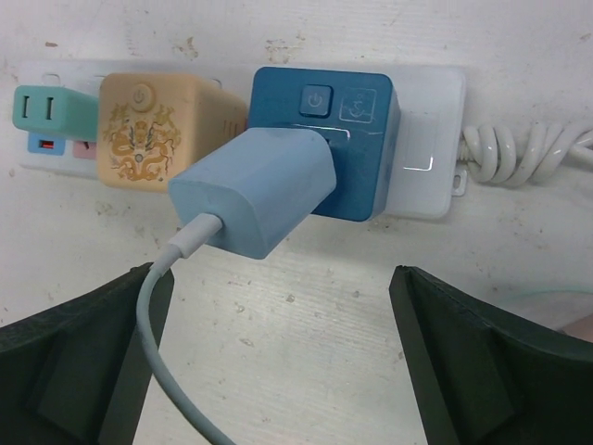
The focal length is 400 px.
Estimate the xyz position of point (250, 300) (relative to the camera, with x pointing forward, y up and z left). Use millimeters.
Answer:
(273, -53, 31)

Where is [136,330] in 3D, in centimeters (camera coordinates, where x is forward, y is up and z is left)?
(11.4, -3.1, 4.6)

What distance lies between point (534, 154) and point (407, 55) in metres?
0.094

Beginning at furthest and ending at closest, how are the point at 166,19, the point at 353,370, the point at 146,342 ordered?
the point at 166,19
the point at 353,370
the point at 146,342

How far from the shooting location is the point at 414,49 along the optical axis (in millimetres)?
237

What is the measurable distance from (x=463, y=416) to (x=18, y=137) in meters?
0.374

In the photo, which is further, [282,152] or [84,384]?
[282,152]

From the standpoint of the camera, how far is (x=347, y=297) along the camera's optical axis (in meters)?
0.254

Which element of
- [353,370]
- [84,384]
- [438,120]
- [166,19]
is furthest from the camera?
[166,19]

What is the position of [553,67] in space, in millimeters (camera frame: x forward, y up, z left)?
(218, 84, -139)

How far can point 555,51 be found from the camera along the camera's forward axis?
217 mm

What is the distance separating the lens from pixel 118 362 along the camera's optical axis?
104 mm

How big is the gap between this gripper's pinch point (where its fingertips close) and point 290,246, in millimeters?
114

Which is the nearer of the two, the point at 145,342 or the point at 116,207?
the point at 145,342

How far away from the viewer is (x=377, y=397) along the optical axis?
25.2 cm

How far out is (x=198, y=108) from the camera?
0.183m

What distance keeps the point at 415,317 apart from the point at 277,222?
0.051 metres

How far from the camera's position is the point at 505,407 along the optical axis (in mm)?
75

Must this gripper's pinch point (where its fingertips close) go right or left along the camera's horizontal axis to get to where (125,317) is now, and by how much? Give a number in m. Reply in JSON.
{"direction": "left", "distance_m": 0.041}

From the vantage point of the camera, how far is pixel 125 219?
0.299m

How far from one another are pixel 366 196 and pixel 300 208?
0.120ft

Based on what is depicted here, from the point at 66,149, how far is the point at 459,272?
0.270m

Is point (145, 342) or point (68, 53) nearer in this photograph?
point (145, 342)

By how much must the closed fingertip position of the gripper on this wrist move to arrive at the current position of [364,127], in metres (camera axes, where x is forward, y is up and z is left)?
(0.009, 0.055, -0.033)

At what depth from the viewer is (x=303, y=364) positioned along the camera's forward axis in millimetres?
264

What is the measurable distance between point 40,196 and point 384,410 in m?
0.306

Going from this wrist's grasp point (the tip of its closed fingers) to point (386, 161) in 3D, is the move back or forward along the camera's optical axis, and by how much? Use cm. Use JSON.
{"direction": "forward", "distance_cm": 2.5}
